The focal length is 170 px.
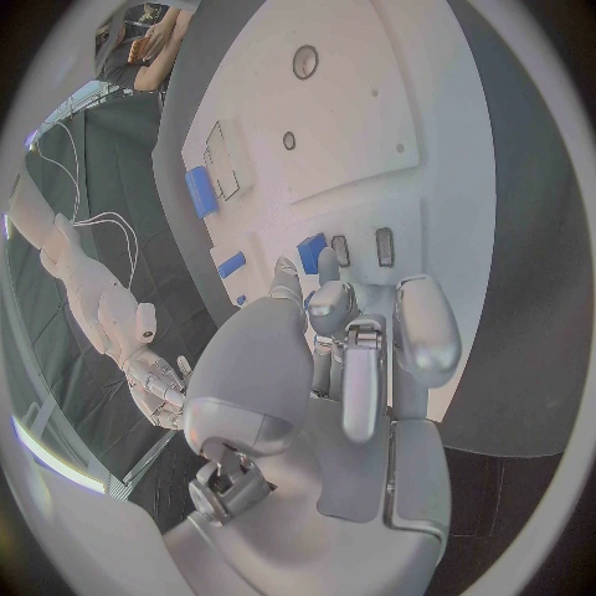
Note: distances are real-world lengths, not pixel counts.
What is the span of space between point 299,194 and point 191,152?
233 millimetres

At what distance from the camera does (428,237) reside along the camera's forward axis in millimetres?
89

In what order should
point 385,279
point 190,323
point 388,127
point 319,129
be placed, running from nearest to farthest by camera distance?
1. point 388,127
2. point 319,129
3. point 385,279
4. point 190,323

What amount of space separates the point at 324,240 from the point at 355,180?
1.90 inches

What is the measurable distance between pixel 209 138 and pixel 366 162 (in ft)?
0.570

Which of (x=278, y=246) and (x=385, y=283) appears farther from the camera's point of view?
(x=278, y=246)

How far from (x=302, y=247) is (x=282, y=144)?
0.073 meters

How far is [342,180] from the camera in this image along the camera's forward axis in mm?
103

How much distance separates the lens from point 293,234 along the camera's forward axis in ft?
0.523

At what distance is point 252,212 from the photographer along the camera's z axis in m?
0.185

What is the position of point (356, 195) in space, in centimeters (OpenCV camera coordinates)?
(4.1, -6.1, 10.7)

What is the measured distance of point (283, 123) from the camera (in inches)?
4.12

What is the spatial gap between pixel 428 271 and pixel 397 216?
0.135 ft

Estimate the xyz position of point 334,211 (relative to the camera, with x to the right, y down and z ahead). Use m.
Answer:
(0.027, -0.055, 0.121)

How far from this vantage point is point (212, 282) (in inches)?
16.65

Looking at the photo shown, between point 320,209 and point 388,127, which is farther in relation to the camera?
point 320,209

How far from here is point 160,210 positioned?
72.1 centimetres

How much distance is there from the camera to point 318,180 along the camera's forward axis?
0.113 metres

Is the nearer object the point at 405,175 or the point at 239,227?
the point at 405,175

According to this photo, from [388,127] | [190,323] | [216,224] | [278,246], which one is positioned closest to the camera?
[388,127]

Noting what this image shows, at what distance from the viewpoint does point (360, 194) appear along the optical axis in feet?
0.346

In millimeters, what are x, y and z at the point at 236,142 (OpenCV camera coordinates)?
(-65, -130, 135)

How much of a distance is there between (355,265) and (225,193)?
158 millimetres
